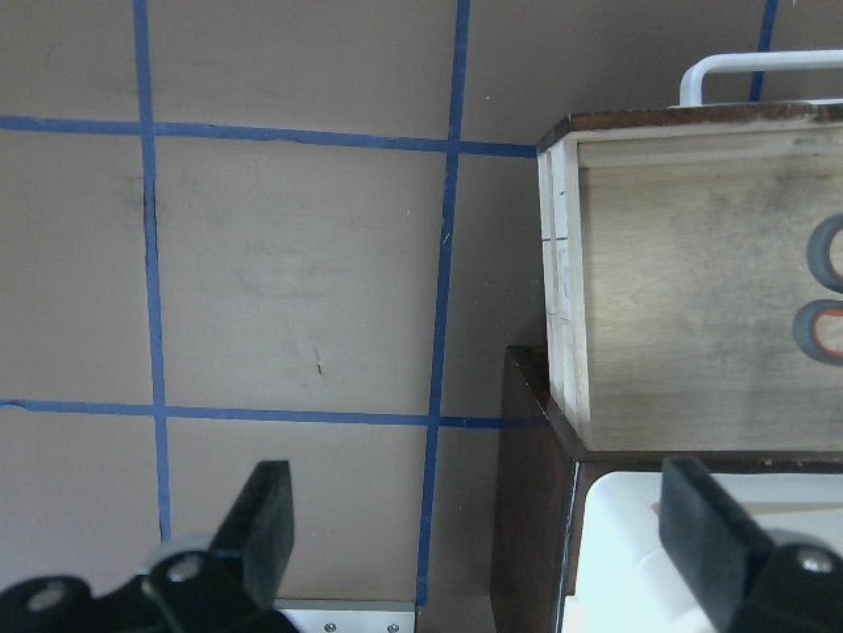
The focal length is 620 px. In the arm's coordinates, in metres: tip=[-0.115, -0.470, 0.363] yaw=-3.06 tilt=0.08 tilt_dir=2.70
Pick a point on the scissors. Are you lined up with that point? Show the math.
Scissors: pixel (823, 271)
Going straight down, the gripper lands at: (426, 255)
Error right in the image ≈ 0.263 m
Error up in the image ≈ 0.001 m
Image right, in the arm's axes = (cos(yaw), sin(yaw)) = (cos(-3.06), sin(-3.06)) = (-0.997, -0.082)
Image up, in the arm's axes = (-sin(yaw), cos(yaw)) = (0.082, -0.997)
Move = error right × image right + error up × image up = 0.263 × (-0.997, -0.082) + 0.001 × (0.082, -0.997) = (-0.262, -0.023) m
Target = tip + move = (-0.115, -0.470) + (-0.262, -0.023) = (-0.377, -0.493) m
Length of the move = √((-0.262)² + (-0.023)²) = 0.263 m
Lined up (within 0.02 m)? 0.263 ≥ 0.02, so no
